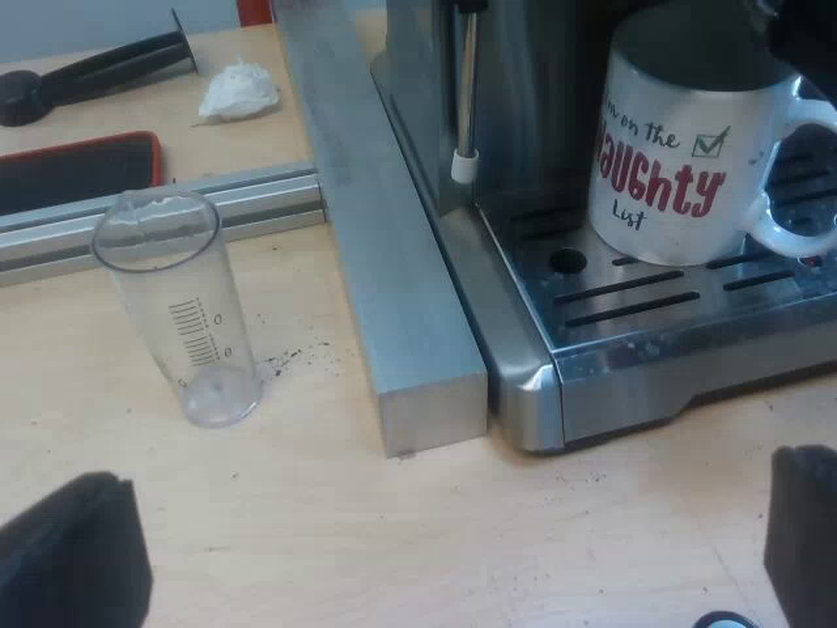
If this image were a map with north pointing up, which of the metal bar or the crumpled white tissue would lie further north?
(A) the crumpled white tissue (B) the metal bar
(A)
With x increasing rightward in the image, would sorting the list [the white mug, the metal bar] by descending x leave it unchanged?
(A) yes (B) no
(A)
A tray lid slides in from the camera's right side. Which is hidden first: the white mug or the metal bar?
(A) the metal bar (B) the white mug
(B)
Using top-left origin pixel coordinates, which of the metal bar or the crumpled white tissue has the maximum vertical coordinate?
(A) the metal bar (B) the crumpled white tissue
(A)
Is the sign of range_to(the white mug) minus range_to(the crumpled white tissue) positive or negative?
(A) positive (B) negative
(B)
